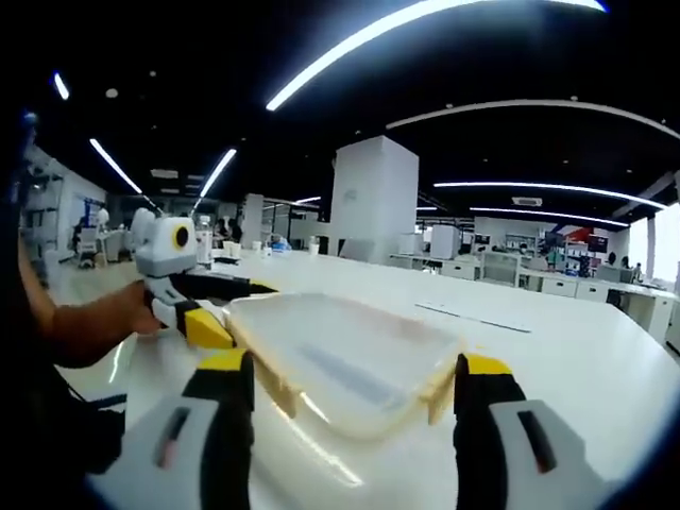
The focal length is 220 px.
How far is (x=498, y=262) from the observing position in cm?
195.4

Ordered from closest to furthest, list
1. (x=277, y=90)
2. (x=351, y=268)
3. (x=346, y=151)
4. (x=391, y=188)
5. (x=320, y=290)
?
(x=320, y=290), (x=351, y=268), (x=277, y=90), (x=391, y=188), (x=346, y=151)

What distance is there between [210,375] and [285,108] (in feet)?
11.829

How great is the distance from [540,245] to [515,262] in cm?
403.6

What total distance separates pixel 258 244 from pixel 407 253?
2.049 metres

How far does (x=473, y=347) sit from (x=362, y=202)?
130.15 inches

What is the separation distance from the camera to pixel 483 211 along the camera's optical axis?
16.973 feet

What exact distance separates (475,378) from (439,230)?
2.724 m

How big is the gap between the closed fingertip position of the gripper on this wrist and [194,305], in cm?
14.4

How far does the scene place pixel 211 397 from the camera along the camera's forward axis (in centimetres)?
5.9

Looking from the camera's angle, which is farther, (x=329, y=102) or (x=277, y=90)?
(x=329, y=102)

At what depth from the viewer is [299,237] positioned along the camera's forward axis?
568.6 centimetres

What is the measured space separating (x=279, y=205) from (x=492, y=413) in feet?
20.236

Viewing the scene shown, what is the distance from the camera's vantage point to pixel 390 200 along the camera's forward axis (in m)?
3.363

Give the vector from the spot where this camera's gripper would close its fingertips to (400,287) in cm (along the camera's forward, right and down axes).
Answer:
(62.3, 15.8, 4.6)

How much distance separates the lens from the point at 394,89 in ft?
7.002

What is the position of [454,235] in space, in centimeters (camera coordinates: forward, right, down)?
(247.4, 123.9, -26.7)

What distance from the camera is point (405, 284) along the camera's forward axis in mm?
808

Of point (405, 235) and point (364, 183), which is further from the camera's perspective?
point (364, 183)

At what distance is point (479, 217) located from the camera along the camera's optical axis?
5.390 meters

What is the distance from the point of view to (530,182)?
337.0cm

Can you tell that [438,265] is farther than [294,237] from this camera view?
No

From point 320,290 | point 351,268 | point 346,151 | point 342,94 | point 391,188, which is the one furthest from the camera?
point 346,151

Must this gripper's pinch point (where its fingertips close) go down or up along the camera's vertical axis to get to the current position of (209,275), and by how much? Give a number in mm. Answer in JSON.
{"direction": "up", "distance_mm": 33}

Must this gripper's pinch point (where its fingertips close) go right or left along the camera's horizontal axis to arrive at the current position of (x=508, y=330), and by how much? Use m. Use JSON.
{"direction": "right", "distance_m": 0.306}

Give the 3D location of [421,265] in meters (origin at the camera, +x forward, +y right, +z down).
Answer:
(3.014, 0.984, 0.102)

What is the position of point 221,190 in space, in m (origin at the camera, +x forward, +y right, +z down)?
(5.518, -3.724, -1.938)
